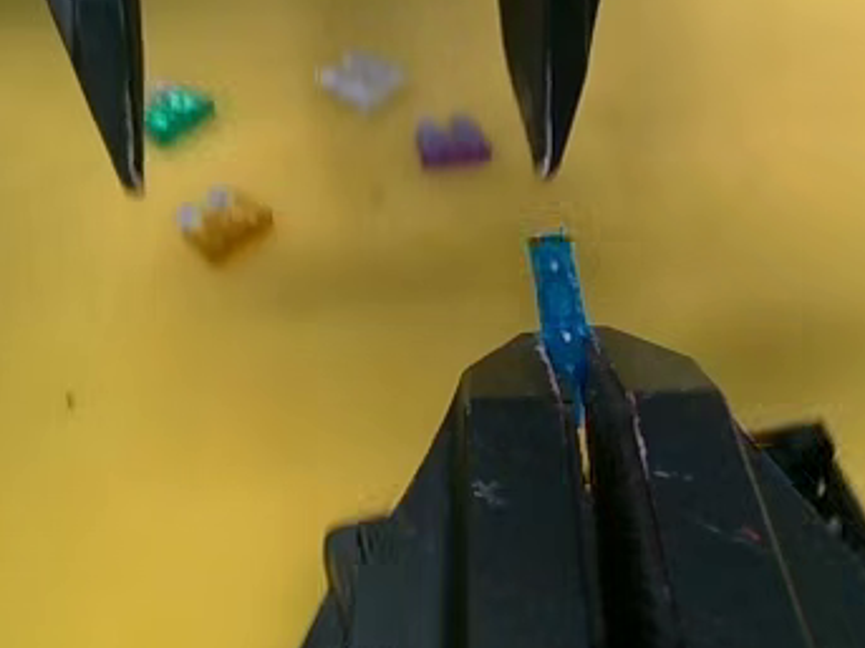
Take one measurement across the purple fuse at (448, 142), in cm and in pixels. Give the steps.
Real size: about 1.8 cm
Opposite edges: (417, 145), (487, 139)
Apparent size = sqrt((487 - 417)^2 + (145 - 139)^2) = 70 px
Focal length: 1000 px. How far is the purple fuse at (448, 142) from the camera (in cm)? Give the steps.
Distance from the camera = focal length * real size / apparent size = 1000 * 1.8 / 70 = 25.7 cm
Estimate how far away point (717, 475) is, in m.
0.070
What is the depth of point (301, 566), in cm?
18.4
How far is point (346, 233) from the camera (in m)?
0.238
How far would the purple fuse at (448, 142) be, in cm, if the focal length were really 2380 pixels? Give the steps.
Distance from the camera = focal length * real size / apparent size = 2380 * 1.8 / 70 = 61.2 cm
